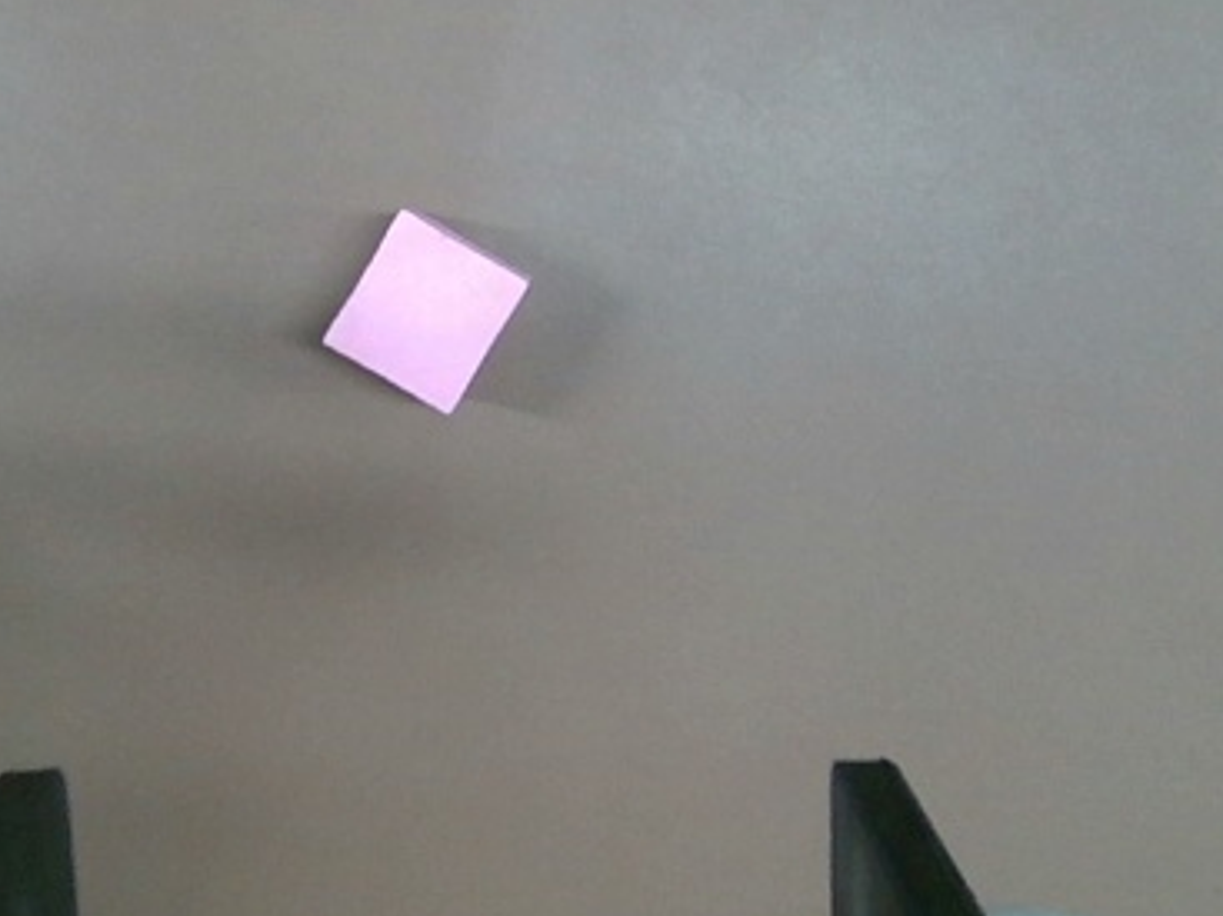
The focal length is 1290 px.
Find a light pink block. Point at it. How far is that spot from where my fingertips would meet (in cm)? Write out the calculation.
Where the fingertips would meet: at (456, 781), depth ~ 16.4 cm
Light pink block: at (434, 304), depth ~ 51.3 cm
Ahead = object depth - fingertip depth = 51.3 - 16.4 = 34.9 cm
Right of the fingertips ~ -3.2 cm
Down from the fingertips ~ -6.3 cm
Distance = sqrt(ahead**2 + right**2 + down**2) = sqrt(34.9**2 + (-3.2)**2 + (-6.3)**2) = 35.6 cm
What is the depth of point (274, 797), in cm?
59.2
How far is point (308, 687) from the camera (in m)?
0.588
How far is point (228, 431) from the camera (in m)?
0.579
